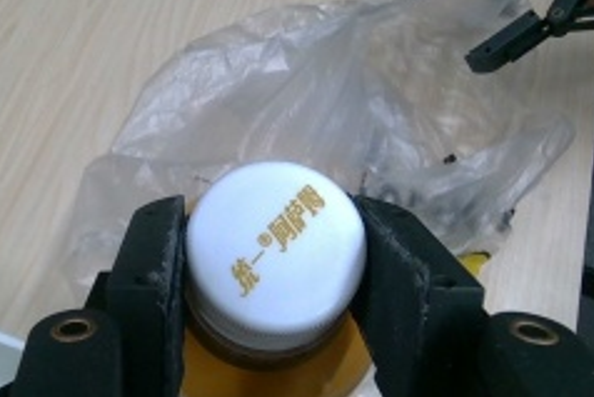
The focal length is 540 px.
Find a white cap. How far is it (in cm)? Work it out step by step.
Location: (275, 235)
Edges: (277, 163), (277, 350)
Size in the image = 350 - 163 = 187 px
Physical size: about 3.3 cm
Distance from the camera = focal length * physical size / size in the image = 540 * 3.3 / 187 = 9.5 cm
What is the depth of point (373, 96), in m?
0.387
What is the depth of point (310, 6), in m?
0.425
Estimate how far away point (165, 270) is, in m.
0.079
